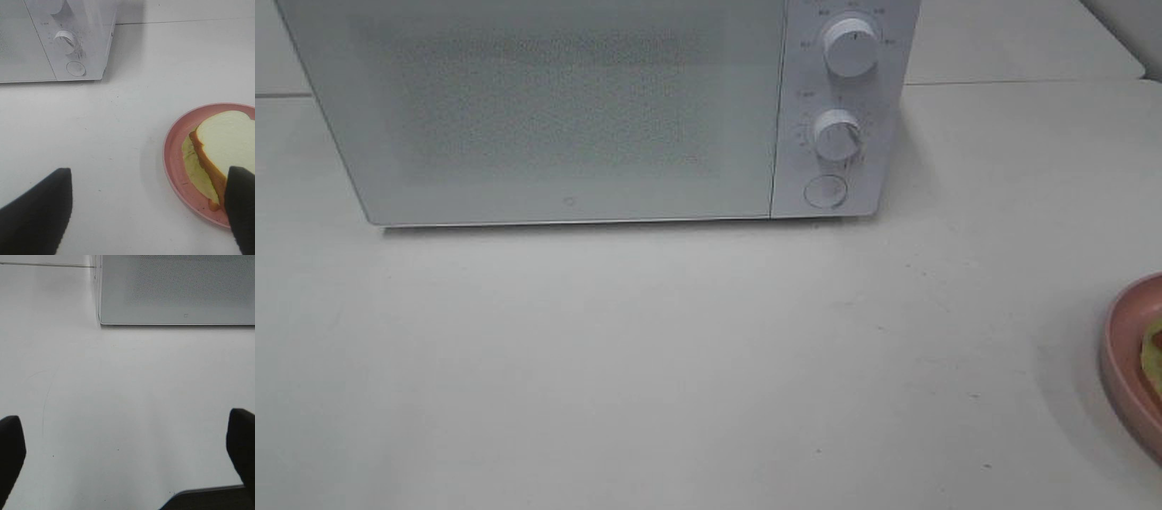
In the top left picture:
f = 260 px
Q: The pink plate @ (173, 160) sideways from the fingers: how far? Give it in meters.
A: right: 0.043
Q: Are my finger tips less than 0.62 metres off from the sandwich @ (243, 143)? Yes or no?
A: yes
